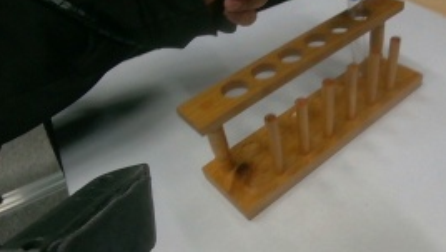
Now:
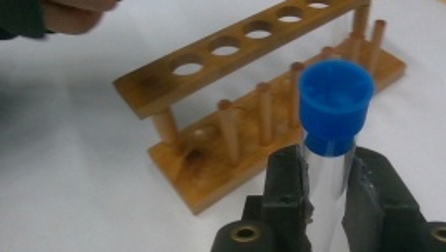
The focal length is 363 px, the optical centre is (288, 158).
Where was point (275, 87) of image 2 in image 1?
[309, 103]
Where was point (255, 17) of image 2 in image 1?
[286, 45]
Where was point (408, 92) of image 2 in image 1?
[427, 99]
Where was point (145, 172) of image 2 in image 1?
[201, 188]
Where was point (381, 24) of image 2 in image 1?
[397, 40]
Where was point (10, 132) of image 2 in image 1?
[82, 165]
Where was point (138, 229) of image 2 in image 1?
[201, 235]
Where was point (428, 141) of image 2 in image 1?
out of view
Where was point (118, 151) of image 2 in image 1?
[175, 172]
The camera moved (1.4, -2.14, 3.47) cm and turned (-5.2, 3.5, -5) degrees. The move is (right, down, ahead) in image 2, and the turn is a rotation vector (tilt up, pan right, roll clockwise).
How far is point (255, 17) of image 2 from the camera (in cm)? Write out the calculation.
Same point in image 1: (286, 45)
Lens distortion: small
With the camera's turn undone = (286, 45) rotated by (5.2, -3.5, 5) degrees = (275, 7)
Shift in x = 275 - 255 = 20 px
Pixels from centre = 275 - 288 = -13 px
Depth = (focal length * move right - pixels from centre * move ahead) / shift = (363 * 1.4 - (-13) * 3.47) / 20 = (508.2 - (-45.11)) / 20 = 553.31 / 20 = 27.7 cm
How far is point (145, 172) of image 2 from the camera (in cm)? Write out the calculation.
Same point in image 1: (201, 188)
Lens distortion: small
With the camera's turn undone = (201, 188) rotated by (5.2, -3.5, 5) degrees = (177, 146)
Shift in x = 177 - 145 = 32 px
Pixels from centre = 177 - 288 = -111 px
Depth = (focal length * move right - pixels from centre * move ahead) / shift = (363 * 1.4 - (-111) * 3.47) / 32 = (508.2 - (-385.17)) / 32 = 893.37 / 32 = 27.9 cm
